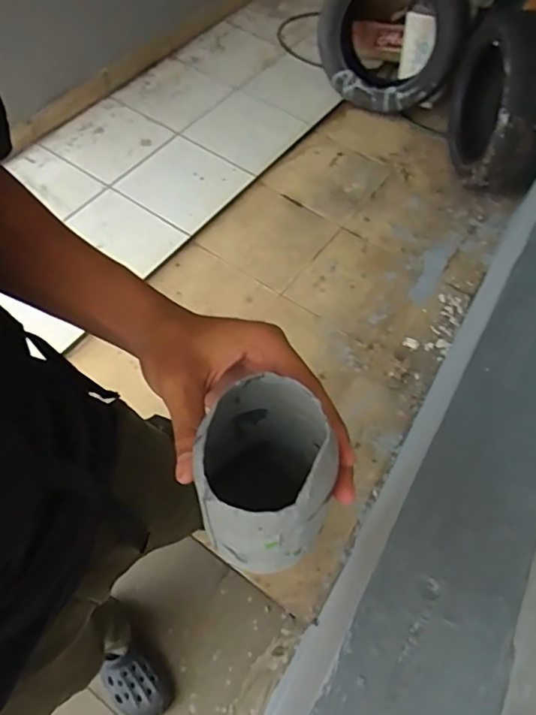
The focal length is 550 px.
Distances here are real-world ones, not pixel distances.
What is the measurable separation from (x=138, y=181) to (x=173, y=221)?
219mm

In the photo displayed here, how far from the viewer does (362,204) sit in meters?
1.99

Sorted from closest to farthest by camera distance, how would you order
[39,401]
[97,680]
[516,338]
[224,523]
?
[224,523] < [39,401] < [516,338] < [97,680]

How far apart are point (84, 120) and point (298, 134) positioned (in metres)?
0.82

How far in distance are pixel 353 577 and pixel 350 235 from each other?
108.0 cm

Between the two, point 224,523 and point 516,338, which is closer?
point 224,523

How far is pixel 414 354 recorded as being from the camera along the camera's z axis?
5.462 ft

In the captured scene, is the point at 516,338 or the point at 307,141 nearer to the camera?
the point at 516,338

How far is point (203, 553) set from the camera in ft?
4.47

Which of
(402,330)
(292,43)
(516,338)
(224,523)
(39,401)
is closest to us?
(224,523)

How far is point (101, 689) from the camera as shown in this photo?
1.20m

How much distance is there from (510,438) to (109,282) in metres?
0.58

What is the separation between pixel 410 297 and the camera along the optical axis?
5.858 feet

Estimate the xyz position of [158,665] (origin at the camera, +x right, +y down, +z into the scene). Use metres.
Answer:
(-0.247, 0.691, 1.227)

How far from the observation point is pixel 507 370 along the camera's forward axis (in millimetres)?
792

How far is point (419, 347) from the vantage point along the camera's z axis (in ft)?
5.50

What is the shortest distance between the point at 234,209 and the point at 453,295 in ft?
2.60

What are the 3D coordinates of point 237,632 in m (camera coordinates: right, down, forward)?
(-0.071, 0.641, 1.271)

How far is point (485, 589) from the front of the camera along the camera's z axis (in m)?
0.63

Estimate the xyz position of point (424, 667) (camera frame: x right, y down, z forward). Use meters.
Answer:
(0.170, 0.337, 0.593)

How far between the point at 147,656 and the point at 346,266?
126.1 centimetres

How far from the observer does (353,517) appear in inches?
55.77

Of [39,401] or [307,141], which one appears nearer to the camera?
[39,401]
